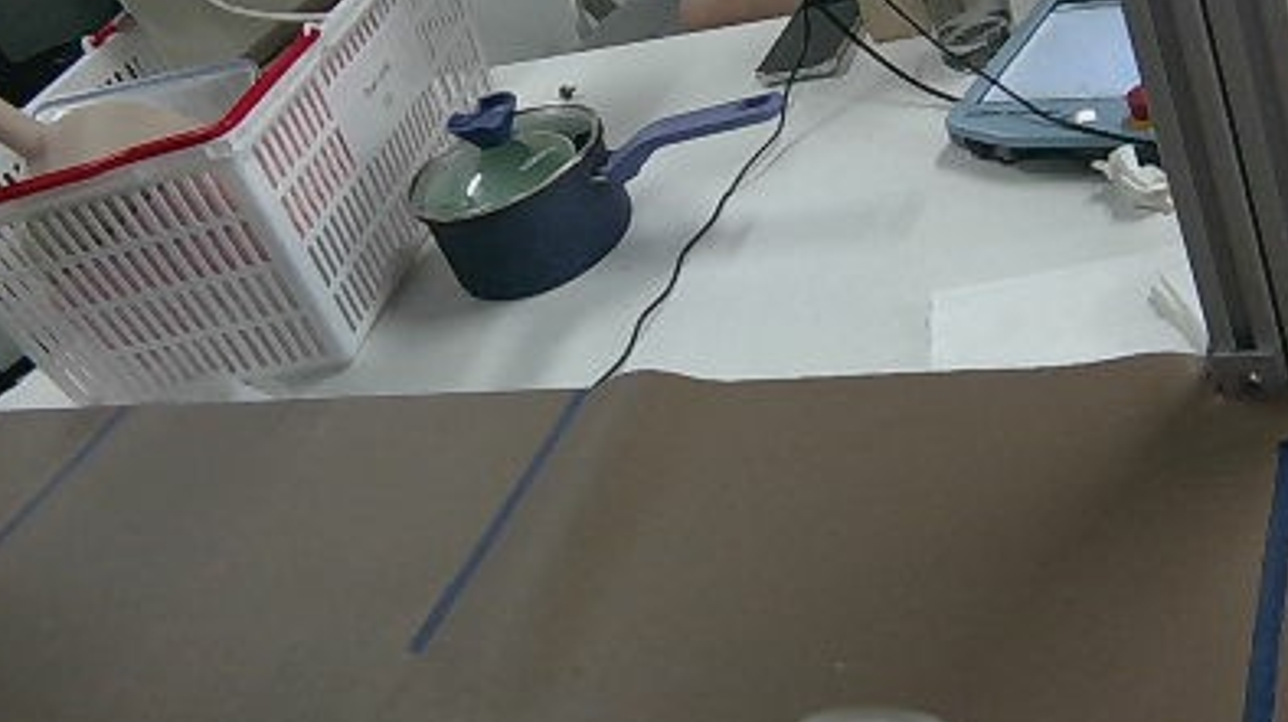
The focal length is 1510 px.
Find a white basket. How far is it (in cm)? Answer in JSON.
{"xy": [237, 246], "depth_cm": 114.4}
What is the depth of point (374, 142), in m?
1.29
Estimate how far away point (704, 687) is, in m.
0.65
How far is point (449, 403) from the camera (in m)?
0.92
